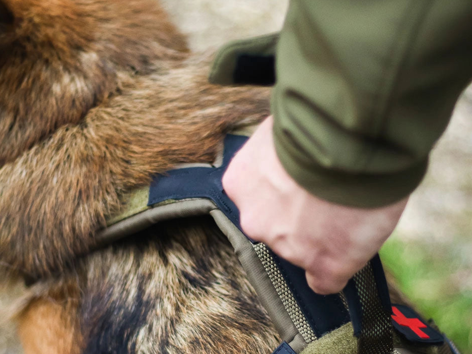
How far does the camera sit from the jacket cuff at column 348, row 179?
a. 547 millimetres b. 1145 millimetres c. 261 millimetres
a.

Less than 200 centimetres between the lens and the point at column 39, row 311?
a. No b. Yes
b.

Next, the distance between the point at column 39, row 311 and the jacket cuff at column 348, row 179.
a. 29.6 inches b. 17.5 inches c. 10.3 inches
b.

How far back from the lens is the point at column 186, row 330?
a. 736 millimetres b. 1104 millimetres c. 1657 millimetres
a.

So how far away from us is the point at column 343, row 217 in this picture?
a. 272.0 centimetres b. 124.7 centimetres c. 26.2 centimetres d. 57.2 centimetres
d.

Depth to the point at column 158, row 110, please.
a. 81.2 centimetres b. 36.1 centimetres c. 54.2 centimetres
a.

